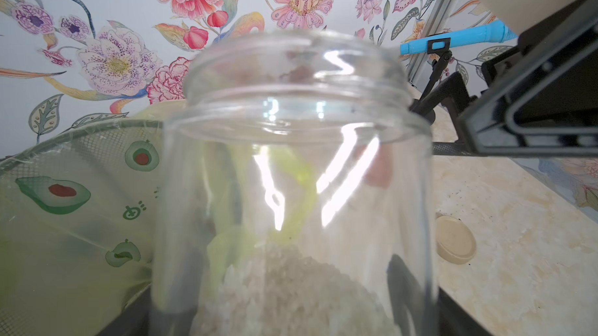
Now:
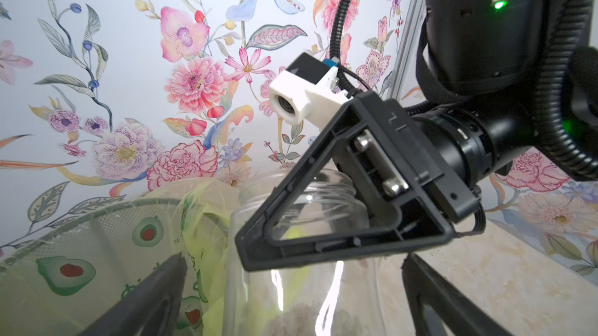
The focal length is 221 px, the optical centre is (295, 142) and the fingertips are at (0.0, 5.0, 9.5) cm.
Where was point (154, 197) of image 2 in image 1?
[141, 119]
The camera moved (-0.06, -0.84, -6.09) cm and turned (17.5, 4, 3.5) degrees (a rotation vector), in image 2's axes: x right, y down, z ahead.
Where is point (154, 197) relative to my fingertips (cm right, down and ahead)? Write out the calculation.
Match in image 1: (141, 119)
Lens distortion: small
With the camera's turn undone = (141, 119) rotated by (-17.5, -4, -3.5) degrees = (114, 199)
Shift in x = 114 - 154 = -40 px
Pixels from centre = 114 - 295 = -181 px
Depth = (focal length × move right - pixels from centre × move ahead) / shift = (221 × (-0.06) - (-181) × (-6.09)) / (-40) = (-13.26 - 1102.29) / (-40) = -1115.55 / (-40) = 27.9 cm
Right of the camera ≈ -17.8 cm
Down from the camera ≈ 6.6 cm
Offset = (right, down, depth) - fingertips = (-17.8, 6.6, 27.9) - (0.0, 5.0, 9.5) = (-17.8, 1.6, 18.4) cm
Between the fingers? no
